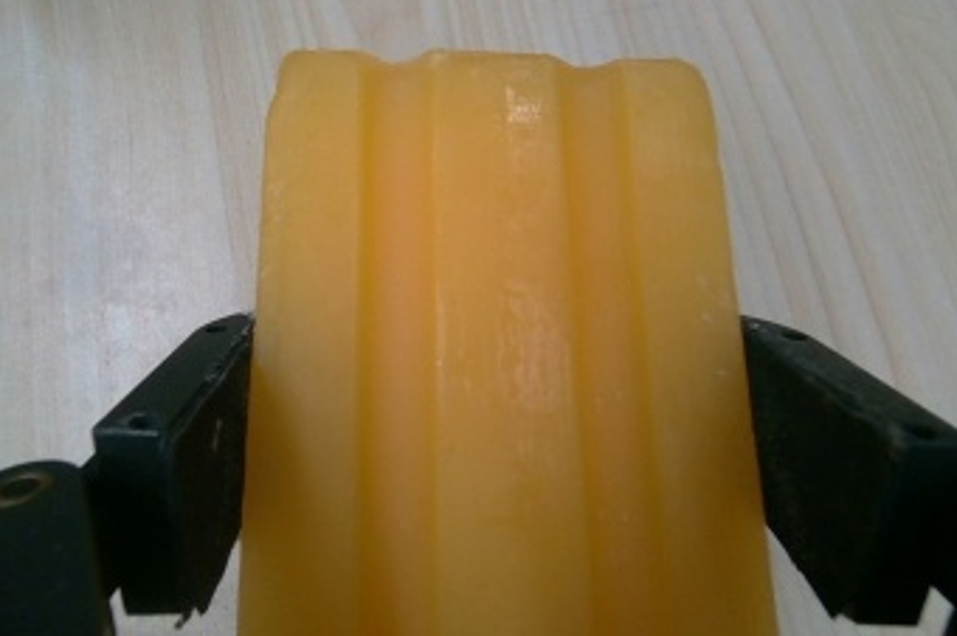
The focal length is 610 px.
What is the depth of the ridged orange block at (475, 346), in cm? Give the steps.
Actual span ≈ 6.6 cm
Endpoints: (257, 346), (741, 346)
Span in the image = 741 − 257 = 484 px
Distance from the camera = focal length × actual span ÷ span in the image = 610 × 6.6 ÷ 484 = 8.3 cm
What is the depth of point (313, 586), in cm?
7.6
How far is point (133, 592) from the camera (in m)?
0.070
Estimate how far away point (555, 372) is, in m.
0.081
